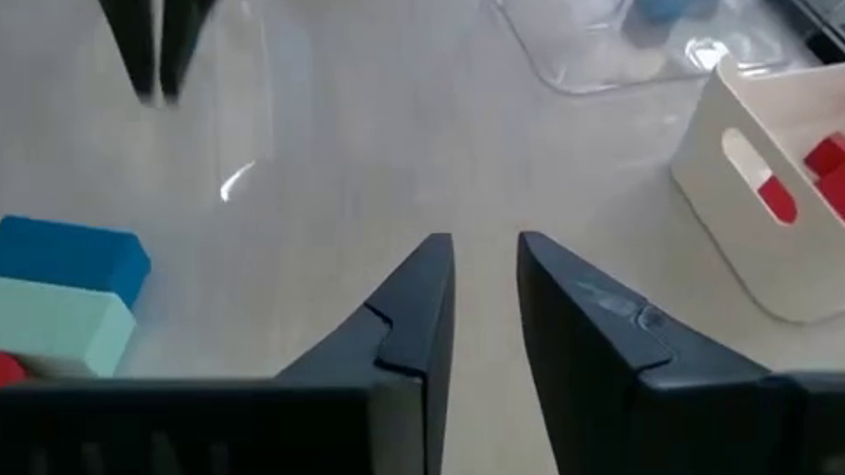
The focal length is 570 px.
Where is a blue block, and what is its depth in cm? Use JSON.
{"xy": [42, 251], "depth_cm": 24.8}
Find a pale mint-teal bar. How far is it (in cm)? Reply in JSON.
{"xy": [61, 326], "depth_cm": 22.8}
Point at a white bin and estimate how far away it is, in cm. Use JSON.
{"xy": [819, 267], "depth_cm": 26.2}
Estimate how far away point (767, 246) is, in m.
0.289
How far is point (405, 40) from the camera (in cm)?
40.7
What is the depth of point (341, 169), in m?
0.329
